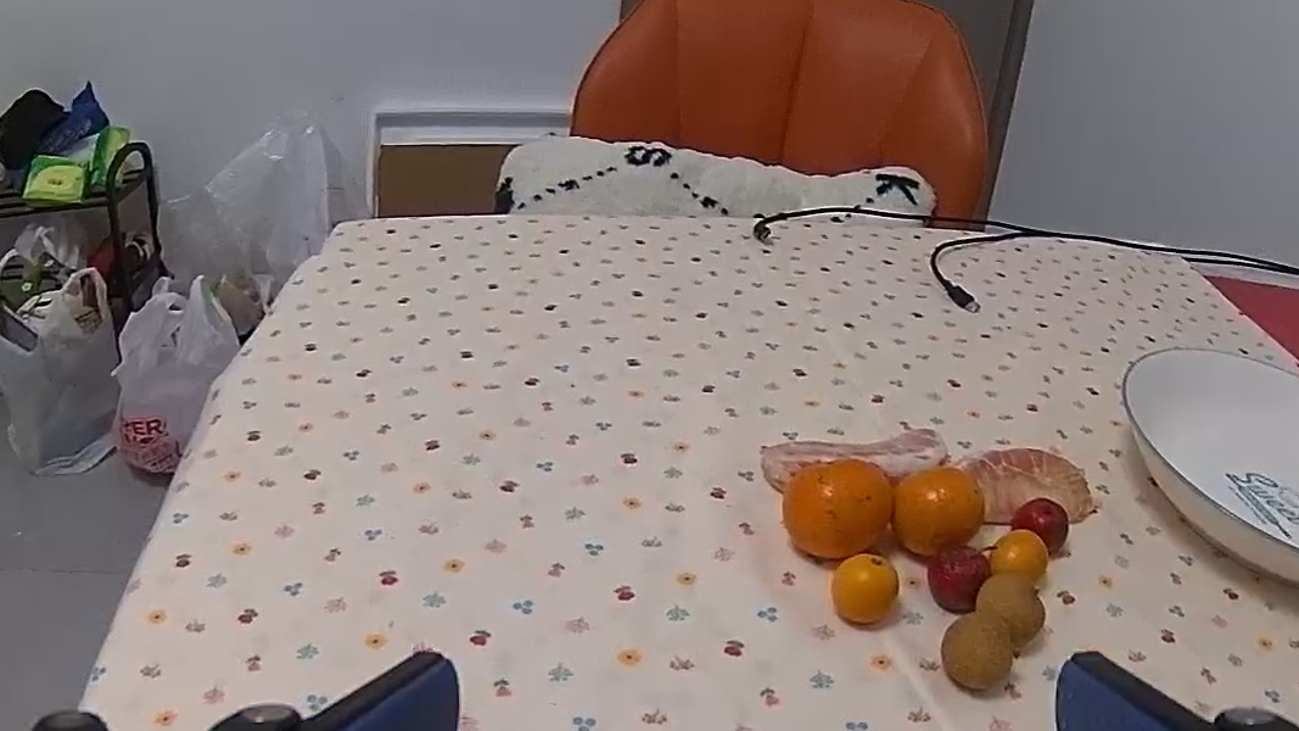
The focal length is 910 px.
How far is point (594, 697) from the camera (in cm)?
28.5
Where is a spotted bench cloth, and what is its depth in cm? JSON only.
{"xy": [483, 441], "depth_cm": 39.6}
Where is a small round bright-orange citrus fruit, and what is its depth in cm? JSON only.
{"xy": [863, 585], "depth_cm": 32.4}
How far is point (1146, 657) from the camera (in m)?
0.33
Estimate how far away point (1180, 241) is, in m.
1.40
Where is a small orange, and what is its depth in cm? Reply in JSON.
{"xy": [938, 507], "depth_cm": 35.1}
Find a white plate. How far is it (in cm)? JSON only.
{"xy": [1261, 458], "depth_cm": 46.4}
